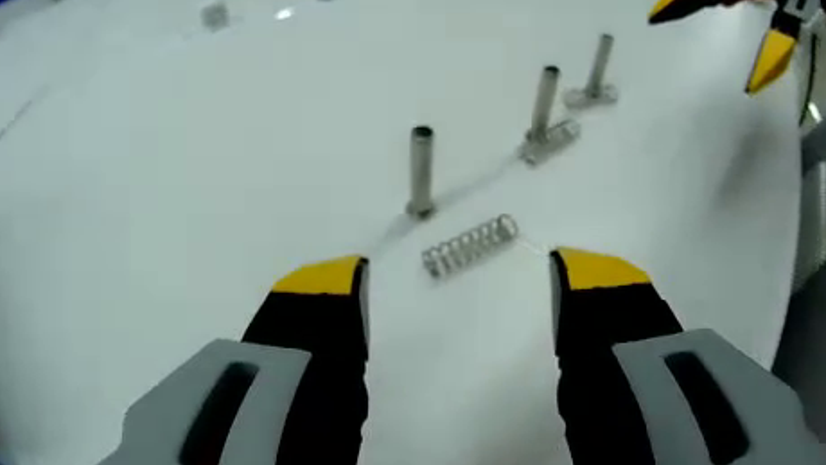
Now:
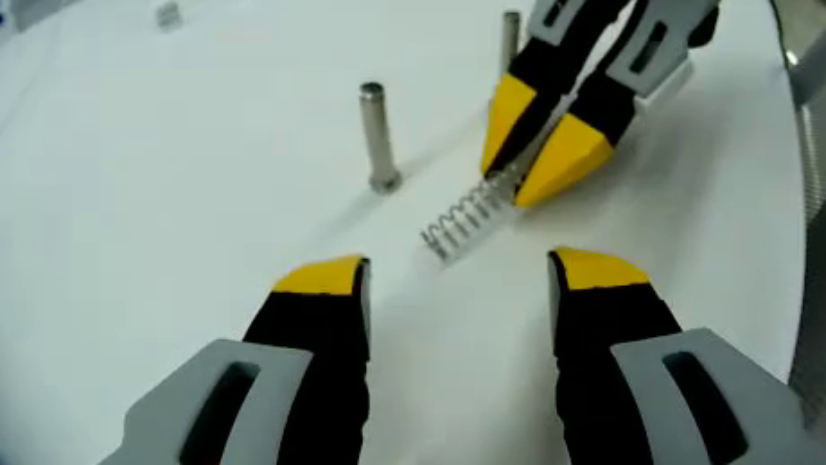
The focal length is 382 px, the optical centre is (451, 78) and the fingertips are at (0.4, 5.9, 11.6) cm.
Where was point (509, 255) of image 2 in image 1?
[522, 271]
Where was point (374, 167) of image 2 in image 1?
[412, 197]
